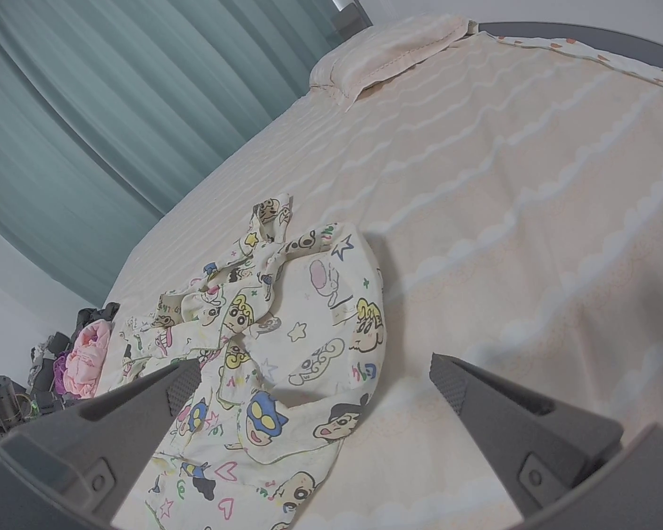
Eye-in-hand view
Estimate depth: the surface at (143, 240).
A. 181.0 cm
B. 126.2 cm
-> B
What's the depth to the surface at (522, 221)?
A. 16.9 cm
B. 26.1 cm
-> A
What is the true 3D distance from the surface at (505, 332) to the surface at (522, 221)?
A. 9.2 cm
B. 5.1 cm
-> A
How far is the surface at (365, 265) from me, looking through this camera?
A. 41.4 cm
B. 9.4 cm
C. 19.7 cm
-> C
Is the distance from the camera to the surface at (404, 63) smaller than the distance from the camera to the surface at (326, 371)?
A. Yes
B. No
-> B
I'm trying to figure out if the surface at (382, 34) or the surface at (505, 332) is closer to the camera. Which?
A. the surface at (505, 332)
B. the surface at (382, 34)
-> A
